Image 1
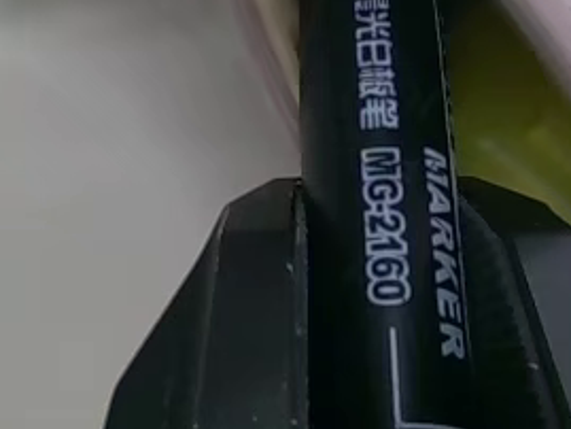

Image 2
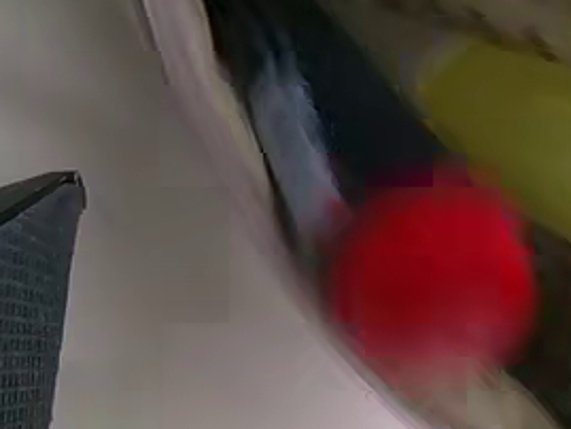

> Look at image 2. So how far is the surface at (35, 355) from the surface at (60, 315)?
0.4 inches
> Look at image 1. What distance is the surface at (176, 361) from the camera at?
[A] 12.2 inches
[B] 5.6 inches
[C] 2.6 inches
C
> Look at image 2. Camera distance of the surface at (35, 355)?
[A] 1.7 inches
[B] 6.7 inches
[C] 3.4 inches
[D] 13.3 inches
C
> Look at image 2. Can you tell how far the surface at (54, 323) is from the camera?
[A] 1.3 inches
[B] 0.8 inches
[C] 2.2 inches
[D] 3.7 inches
D
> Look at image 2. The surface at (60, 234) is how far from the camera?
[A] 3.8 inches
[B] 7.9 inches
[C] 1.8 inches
A
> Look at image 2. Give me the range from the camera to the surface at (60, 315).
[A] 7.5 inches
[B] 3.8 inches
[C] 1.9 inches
B
